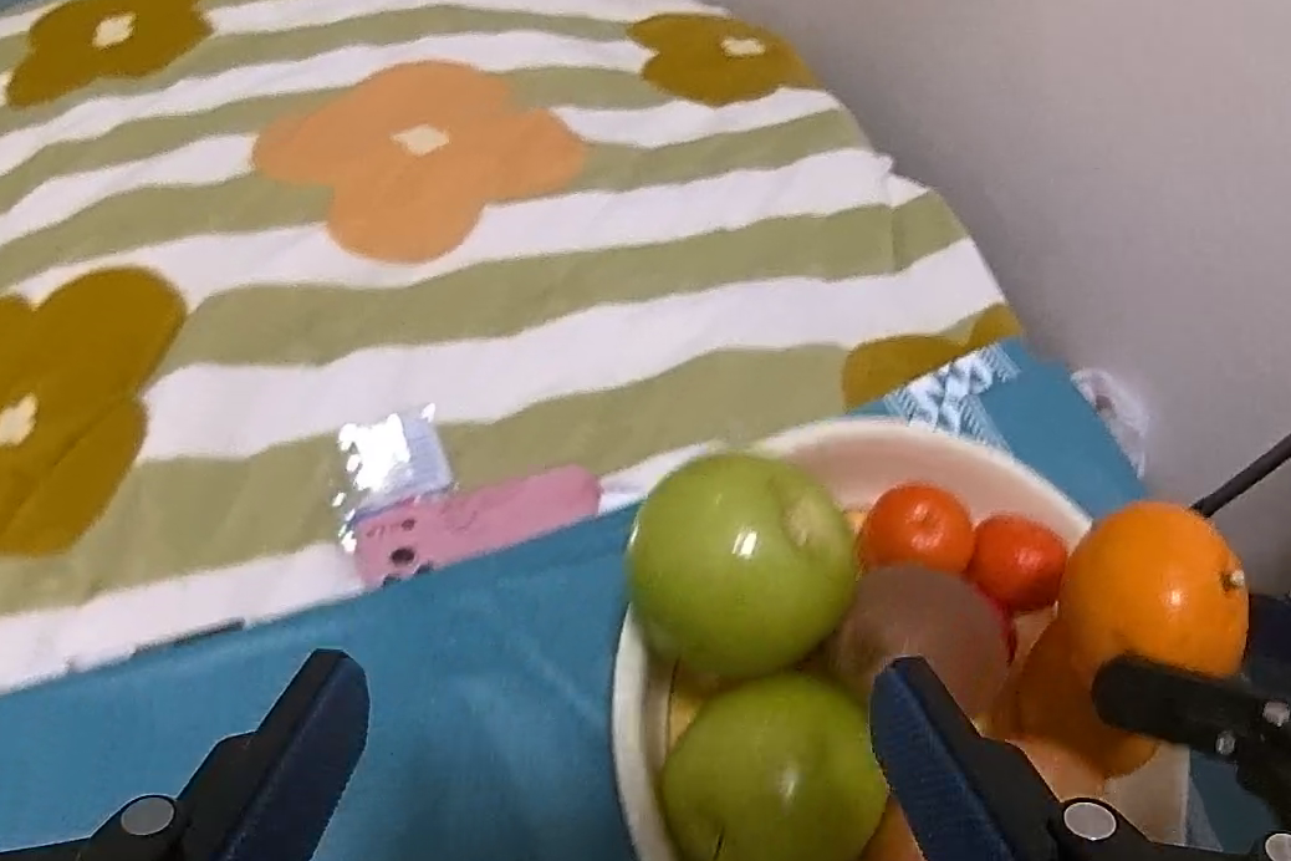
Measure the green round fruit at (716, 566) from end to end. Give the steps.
Real size ≈ 5.1 cm
Opposite edges: (627, 566), (856, 566)
Size in pixels = 856 - 627 = 229 px
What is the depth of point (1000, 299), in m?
0.61
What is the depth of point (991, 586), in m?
0.22
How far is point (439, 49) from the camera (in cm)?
69.3
